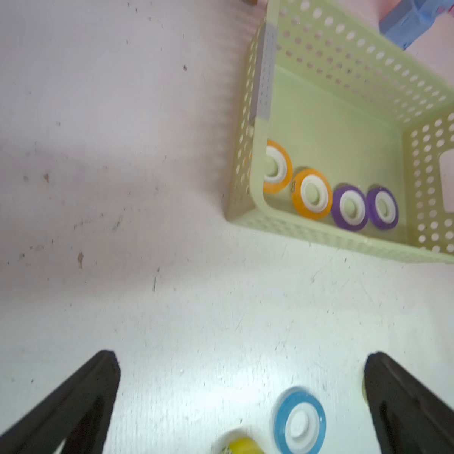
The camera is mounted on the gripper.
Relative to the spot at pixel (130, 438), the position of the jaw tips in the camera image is higher.
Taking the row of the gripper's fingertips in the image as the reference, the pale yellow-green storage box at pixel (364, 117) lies above it.
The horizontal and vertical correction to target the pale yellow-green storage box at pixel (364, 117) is 173 mm right and 52 mm up.
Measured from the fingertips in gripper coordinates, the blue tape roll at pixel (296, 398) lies 50 mm right, 158 mm down and 82 mm forward.
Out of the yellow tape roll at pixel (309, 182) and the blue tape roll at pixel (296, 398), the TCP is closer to the blue tape roll.
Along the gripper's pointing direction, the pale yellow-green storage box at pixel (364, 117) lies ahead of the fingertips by 323 mm.
